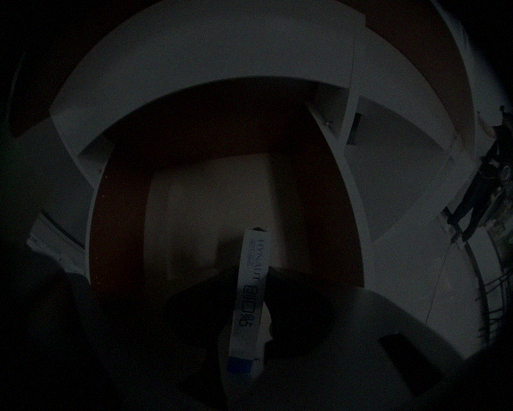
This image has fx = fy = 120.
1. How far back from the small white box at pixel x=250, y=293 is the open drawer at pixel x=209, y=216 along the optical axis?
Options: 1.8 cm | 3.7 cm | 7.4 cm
7.4 cm
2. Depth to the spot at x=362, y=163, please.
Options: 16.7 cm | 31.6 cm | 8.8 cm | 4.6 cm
31.6 cm
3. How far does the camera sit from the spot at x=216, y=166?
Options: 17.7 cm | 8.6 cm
17.7 cm
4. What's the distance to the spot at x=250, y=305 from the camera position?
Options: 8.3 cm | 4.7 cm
8.3 cm
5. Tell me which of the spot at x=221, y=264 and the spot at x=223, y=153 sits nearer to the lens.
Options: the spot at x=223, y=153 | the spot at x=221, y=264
the spot at x=221, y=264
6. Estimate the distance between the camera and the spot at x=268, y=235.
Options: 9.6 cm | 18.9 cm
9.6 cm
